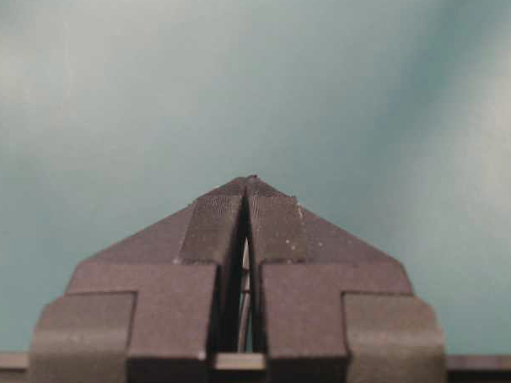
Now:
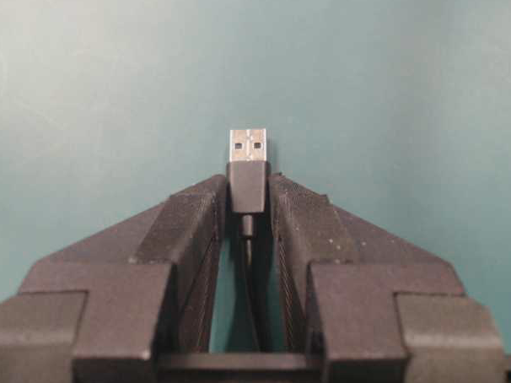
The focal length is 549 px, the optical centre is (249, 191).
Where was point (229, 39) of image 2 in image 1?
[215, 182]
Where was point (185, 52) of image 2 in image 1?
[179, 182]
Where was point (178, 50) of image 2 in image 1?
[175, 178]
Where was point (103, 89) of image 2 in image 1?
[110, 189]
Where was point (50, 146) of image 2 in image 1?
[56, 218]
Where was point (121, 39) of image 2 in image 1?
[135, 158]
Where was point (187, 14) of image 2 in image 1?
[189, 156]
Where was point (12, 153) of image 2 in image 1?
[24, 215]
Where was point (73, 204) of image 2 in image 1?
[61, 267]
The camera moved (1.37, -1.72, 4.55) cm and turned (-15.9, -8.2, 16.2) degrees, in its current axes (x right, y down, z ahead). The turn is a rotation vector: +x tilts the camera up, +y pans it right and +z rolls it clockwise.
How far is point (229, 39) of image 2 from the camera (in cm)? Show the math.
Match in image 1: (215, 182)
Lens distortion: small
With the camera's turn undone = (215, 182) rotated by (15.9, 8.2, -16.2) degrees = (270, 26)
Shift in x = 270 - 229 = 41 px
Pixels from centre = 270 - 249 = 21 px
Depth = (focal length · move right - pixels from centre · move ahead) / shift = (549 · 1.37 - 21 · 4.55) / 41 = (752.13 - 95.55) / 41 = 656.58 / 41 = 16.0 cm
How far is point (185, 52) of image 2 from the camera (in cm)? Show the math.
Match in image 1: (179, 182)
Lens distortion: small
With the camera's turn undone = (179, 182) rotated by (15.9, 8.2, -16.2) degrees = (234, 37)
Shift in x = 234 - 185 = 49 px
Pixels from centre = 234 - 249 = -15 px
Depth = (focal length · move right - pixels from centre · move ahead) / shift = (549 · 1.37 - (-15) · 4.55) / 49 = (752.13 - (-68.25)) / 49 = 820.38 / 49 = 16.7 cm
